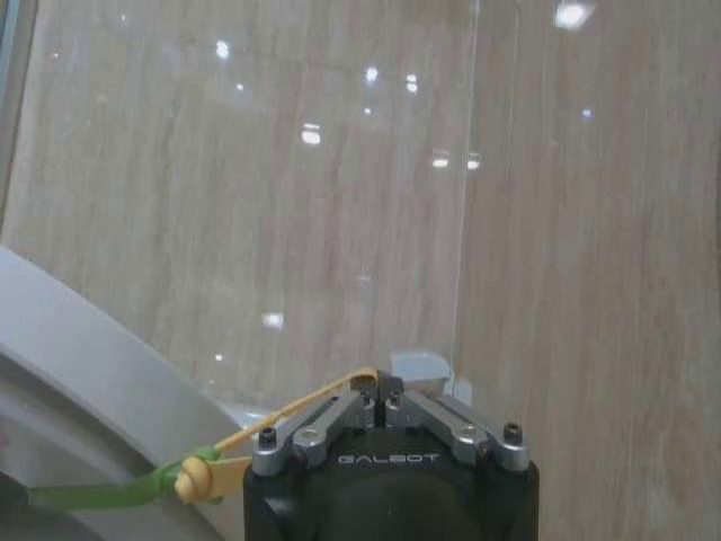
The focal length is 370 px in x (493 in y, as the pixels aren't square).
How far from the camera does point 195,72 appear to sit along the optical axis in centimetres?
85.8

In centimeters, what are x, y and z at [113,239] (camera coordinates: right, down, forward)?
(-57.9, -6.6, 82.9)

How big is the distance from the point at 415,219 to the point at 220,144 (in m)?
0.479

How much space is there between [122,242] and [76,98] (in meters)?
0.285

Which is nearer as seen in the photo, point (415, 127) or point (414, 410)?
point (414, 410)

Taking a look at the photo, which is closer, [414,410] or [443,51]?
[414,410]

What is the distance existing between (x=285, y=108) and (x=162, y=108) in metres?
0.290

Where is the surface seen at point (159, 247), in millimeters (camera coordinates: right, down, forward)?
(-472, -53, 832)

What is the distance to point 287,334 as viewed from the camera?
83.6 centimetres

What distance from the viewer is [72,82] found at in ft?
2.778

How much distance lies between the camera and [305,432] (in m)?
0.129

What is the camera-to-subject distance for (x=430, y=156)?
0.868 metres

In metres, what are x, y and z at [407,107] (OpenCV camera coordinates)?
(0.106, -0.307, 0.871)

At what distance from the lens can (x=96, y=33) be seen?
2.813 feet

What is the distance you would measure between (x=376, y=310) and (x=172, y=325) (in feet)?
1.536

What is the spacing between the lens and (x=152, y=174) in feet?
2.761

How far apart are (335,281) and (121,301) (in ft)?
1.606

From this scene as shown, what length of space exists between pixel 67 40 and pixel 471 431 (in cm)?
114.1

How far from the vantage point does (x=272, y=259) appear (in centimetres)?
84.3

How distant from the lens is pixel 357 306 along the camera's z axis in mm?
849
